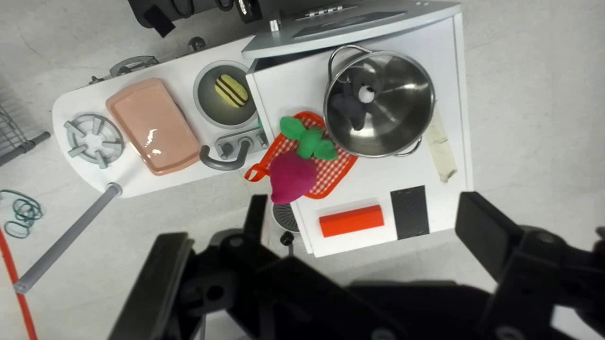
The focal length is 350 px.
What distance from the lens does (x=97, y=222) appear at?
4.902 ft

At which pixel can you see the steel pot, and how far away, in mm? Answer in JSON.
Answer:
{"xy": [404, 106], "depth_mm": 401}

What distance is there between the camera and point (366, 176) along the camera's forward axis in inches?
18.75

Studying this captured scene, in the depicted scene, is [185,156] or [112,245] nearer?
[185,156]

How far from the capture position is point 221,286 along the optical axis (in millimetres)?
115

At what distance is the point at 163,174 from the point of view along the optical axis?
863 millimetres

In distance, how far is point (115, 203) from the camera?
1.454m

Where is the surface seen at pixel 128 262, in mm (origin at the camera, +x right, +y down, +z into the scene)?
(-795, 426, 1597)

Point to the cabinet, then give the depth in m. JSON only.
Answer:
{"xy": [374, 182], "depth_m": 0.480}

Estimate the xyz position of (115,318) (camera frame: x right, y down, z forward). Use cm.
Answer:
(-94.3, 75.2, 175.9)

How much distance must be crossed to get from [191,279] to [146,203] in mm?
1492

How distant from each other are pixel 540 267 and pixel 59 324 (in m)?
2.264

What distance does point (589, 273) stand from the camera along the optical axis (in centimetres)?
11.0

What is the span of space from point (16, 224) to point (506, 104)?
6.645 feet

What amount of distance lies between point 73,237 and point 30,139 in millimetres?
781

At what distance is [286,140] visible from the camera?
0.443 metres

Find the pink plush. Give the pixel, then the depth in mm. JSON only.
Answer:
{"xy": [291, 175], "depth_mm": 421}

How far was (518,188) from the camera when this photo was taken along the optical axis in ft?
4.582

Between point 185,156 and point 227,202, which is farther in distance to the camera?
point 227,202

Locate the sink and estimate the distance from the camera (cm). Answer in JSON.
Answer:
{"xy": [211, 106], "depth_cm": 82.2}

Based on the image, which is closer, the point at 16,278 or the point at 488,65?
the point at 488,65
